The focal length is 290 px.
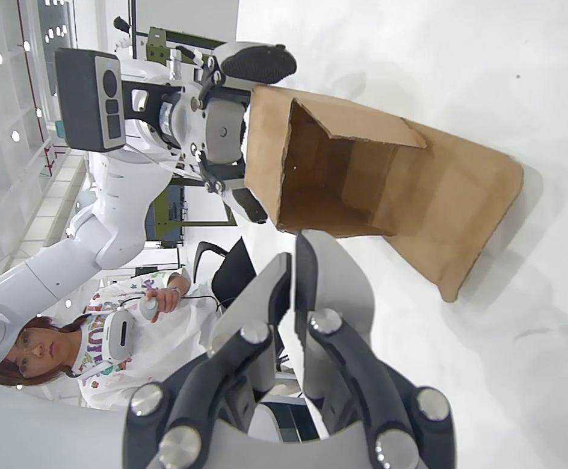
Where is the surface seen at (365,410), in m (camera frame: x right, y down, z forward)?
(0.018, 0.040, 0.061)

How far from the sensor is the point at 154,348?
868mm

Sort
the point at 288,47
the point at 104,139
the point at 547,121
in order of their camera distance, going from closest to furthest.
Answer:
the point at 547,121
the point at 104,139
the point at 288,47

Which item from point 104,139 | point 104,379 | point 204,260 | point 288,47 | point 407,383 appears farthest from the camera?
point 204,260

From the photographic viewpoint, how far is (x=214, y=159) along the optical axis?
0.882ft

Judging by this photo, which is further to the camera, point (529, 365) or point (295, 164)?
point (295, 164)

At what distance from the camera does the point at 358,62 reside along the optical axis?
0.227 meters

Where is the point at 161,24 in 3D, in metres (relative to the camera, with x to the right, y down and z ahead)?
(-0.566, -0.968, 1.337)

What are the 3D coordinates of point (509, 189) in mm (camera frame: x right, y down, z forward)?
(102, -21, 121)

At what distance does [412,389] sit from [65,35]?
301.24 inches

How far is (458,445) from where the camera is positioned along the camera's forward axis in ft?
0.500

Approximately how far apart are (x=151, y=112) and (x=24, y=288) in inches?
16.43

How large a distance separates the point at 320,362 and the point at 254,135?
0.602ft

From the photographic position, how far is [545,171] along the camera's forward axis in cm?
10.9

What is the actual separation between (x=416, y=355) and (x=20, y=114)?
25.158ft

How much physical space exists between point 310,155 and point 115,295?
3.125ft

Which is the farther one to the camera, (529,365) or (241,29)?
(241,29)

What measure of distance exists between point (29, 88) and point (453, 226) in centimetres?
796.6

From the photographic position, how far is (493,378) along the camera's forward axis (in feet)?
0.435

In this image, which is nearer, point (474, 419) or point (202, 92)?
point (474, 419)

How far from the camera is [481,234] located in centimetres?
13.5

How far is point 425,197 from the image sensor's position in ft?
0.555

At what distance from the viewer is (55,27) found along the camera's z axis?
5231 millimetres
